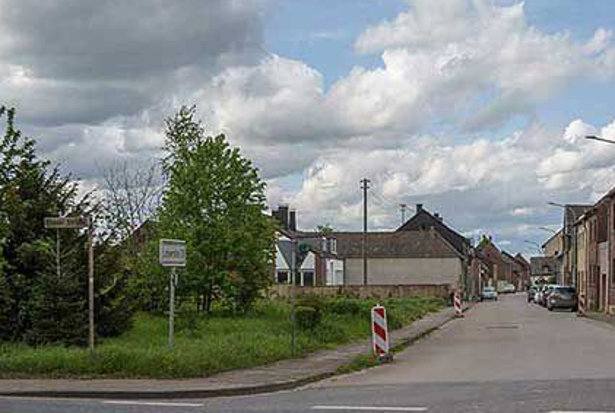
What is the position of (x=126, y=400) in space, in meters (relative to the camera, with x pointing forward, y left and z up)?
(16.78, 2.59, -2.79)

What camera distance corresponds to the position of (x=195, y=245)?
125ft

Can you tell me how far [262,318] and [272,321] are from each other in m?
1.67

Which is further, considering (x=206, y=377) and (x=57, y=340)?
(x=57, y=340)

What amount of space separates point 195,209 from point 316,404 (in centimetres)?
2377

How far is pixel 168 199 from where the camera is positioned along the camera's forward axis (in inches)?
1529

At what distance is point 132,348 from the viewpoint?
73.3 ft

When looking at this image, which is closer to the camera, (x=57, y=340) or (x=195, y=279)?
(x=57, y=340)

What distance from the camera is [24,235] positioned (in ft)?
85.3

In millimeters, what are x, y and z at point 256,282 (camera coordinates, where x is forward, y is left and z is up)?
(39217, 1720, -2580)

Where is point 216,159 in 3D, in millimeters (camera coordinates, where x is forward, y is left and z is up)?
(39090, 3062, 1600)

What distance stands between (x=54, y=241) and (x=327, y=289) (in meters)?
55.7

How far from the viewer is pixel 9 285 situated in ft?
83.6

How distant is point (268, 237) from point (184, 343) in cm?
1592

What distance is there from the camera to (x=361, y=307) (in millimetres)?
43293

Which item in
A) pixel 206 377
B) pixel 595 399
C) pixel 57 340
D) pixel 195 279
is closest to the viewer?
pixel 595 399

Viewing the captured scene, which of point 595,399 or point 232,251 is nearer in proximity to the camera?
point 595,399

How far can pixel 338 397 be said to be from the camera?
16.4m

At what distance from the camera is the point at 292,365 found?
21385 mm

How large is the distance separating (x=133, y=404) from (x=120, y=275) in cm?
1270

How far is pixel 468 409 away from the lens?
46.6 feet

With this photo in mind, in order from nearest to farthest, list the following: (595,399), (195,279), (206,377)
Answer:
1. (595,399)
2. (206,377)
3. (195,279)

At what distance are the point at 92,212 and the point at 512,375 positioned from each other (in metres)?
11.2
